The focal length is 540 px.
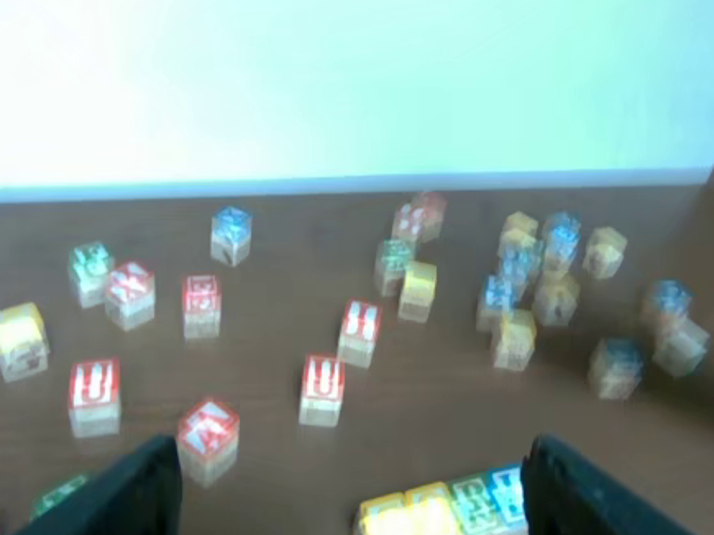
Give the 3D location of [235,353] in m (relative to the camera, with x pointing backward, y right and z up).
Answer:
(-0.449, -0.103, -0.073)

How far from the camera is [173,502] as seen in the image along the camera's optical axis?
0.303ft

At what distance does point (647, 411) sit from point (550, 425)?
0.11 m

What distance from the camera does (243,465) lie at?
0.37 m

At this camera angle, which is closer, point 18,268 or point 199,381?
point 199,381

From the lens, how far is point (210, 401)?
1.328 feet

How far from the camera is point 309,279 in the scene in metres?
0.55

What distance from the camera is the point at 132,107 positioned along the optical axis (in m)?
0.56

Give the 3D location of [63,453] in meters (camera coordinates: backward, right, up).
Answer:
(-0.349, -0.197, -0.125)

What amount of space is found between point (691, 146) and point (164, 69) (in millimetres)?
856

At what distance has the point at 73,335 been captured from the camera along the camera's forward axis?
43.2 centimetres

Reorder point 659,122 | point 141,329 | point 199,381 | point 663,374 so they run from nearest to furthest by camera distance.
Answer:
point 199,381
point 141,329
point 663,374
point 659,122

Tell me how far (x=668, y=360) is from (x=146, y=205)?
0.58 metres

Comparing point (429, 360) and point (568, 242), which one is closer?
point (429, 360)

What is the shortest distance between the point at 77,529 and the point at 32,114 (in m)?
0.58

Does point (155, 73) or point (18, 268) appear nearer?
point (18, 268)

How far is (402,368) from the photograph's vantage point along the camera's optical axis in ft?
1.54

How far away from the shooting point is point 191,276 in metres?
0.52

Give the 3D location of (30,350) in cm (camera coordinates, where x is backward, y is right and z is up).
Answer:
(-38.3, -24.0, -6.1)

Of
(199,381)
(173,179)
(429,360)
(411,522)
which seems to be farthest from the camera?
(173,179)

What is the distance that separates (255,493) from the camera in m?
0.35

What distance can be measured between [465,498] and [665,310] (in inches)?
13.94

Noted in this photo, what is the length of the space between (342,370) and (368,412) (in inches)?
1.66
